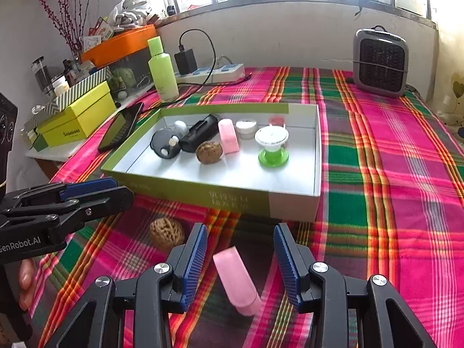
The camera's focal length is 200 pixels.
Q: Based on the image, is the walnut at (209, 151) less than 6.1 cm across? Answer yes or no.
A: yes
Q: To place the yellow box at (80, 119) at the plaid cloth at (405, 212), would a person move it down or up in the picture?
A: down
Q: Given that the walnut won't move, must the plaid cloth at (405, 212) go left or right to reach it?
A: left
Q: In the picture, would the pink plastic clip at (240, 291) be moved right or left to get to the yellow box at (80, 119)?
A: left
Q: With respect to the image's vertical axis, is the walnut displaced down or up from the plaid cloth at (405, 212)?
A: up
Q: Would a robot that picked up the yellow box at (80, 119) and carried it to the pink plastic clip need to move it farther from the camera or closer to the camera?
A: closer
